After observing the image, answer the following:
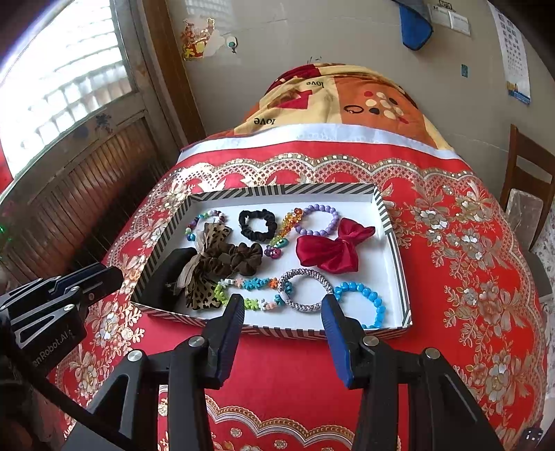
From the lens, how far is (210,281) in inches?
10.48

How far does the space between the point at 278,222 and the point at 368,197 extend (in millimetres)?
151

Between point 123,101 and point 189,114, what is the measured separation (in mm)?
304

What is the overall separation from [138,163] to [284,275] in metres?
0.638

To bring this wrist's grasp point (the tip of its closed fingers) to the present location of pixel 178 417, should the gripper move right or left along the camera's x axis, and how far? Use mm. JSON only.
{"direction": "left", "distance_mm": 29}

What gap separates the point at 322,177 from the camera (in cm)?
36.9

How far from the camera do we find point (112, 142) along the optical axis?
0.431 m

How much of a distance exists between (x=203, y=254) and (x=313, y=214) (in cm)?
17.3

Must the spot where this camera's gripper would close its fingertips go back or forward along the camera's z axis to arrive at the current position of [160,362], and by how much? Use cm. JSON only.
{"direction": "back", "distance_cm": 6.3}

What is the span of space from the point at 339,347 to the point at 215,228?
0.263 meters

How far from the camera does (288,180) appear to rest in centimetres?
38.0

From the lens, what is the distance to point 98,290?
106mm

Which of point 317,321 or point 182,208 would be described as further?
point 182,208

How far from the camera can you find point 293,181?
14.84 inches

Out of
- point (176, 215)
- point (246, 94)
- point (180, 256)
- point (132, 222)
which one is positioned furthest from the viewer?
point (246, 94)

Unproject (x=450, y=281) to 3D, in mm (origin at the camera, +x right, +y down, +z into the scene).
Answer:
(223, 46, 210)

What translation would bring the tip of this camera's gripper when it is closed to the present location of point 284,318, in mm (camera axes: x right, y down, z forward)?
(5, 42, 95)

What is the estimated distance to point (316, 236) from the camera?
0.268 m

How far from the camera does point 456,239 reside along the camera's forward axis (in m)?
0.247

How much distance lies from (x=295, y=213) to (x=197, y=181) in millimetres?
260

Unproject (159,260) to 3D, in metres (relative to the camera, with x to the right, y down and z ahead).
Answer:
(-0.184, 0.022, 0.292)

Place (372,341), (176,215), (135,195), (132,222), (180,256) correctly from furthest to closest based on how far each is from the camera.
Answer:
1. (135,195)
2. (132,222)
3. (176,215)
4. (180,256)
5. (372,341)

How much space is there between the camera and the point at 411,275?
23.1 cm

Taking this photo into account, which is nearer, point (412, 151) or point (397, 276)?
point (397, 276)

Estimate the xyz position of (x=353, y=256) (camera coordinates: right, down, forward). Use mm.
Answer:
(83, 11, 231)

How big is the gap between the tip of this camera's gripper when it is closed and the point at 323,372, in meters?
0.109
